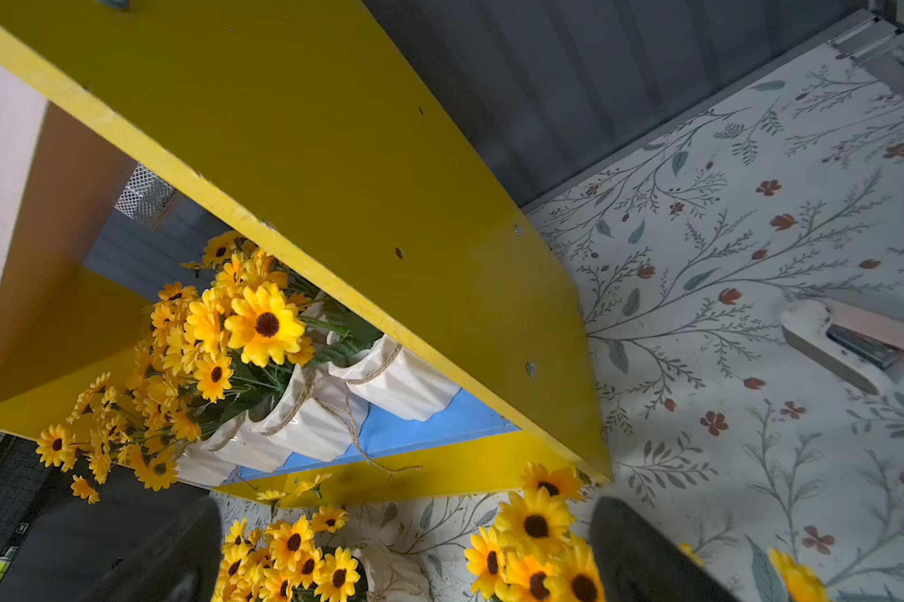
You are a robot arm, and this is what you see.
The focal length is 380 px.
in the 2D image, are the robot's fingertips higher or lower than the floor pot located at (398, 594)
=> The robot's fingertips are higher in the 2D image.
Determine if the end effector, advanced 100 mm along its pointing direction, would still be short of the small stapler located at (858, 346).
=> yes
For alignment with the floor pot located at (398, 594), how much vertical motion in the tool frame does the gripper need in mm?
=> It's 282 mm down.
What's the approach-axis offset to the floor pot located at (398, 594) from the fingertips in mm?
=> 134 mm more.
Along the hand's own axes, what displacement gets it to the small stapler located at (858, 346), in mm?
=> Move 281 mm right, 43 mm down and 145 mm forward.
